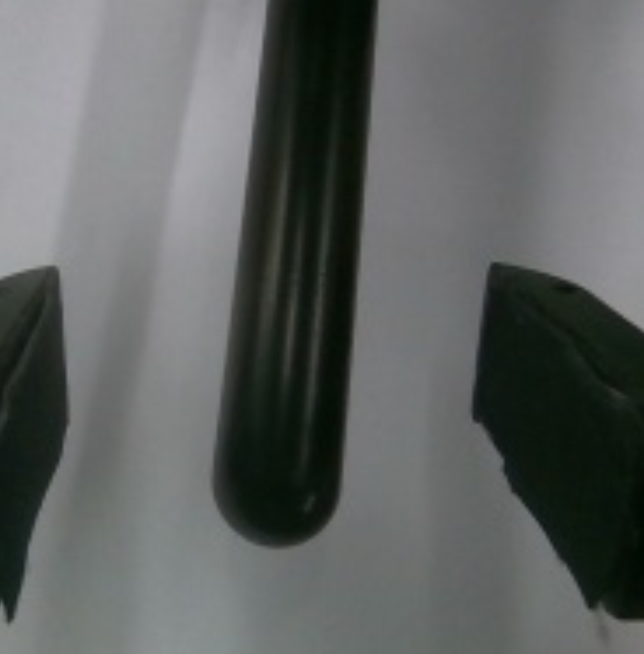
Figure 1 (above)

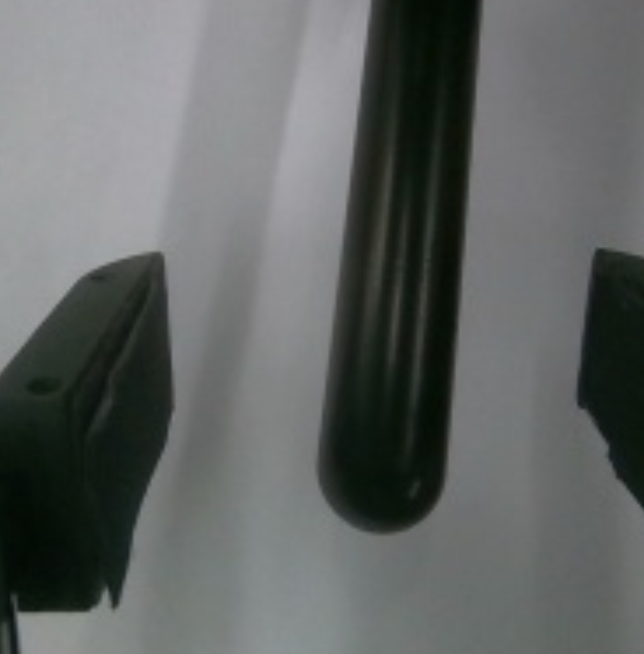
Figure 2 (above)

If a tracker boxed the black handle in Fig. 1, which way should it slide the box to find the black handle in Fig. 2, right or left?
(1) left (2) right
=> (2) right
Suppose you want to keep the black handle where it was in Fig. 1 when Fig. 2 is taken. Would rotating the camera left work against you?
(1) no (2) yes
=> (2) yes
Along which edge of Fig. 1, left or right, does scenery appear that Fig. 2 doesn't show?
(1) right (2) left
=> (1) right
